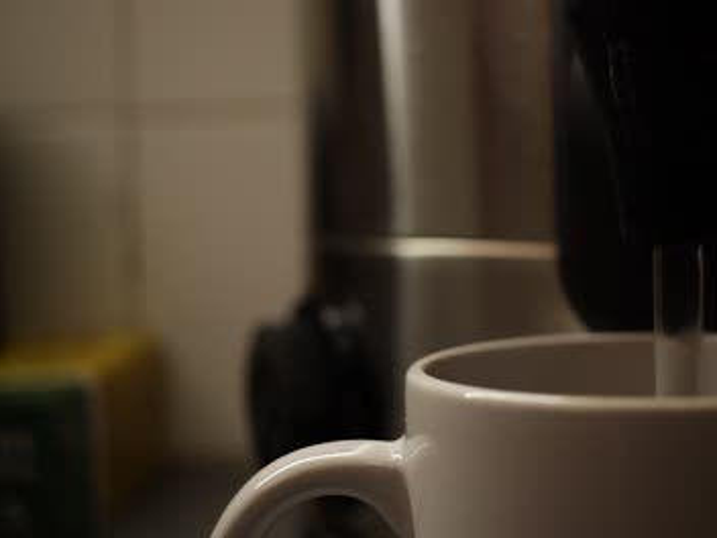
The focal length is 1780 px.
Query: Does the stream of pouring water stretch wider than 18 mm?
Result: no
